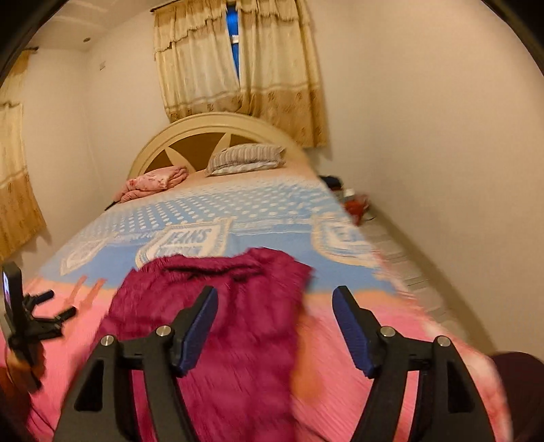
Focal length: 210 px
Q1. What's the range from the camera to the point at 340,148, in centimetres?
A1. 180.7cm.

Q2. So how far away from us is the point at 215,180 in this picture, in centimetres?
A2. 138.5cm.

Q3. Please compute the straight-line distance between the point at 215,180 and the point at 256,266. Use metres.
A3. 1.103m.

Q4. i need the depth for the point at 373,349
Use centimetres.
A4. 6.5cm.

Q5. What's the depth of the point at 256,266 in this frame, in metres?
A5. 0.442m.

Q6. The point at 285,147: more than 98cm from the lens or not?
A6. Yes.

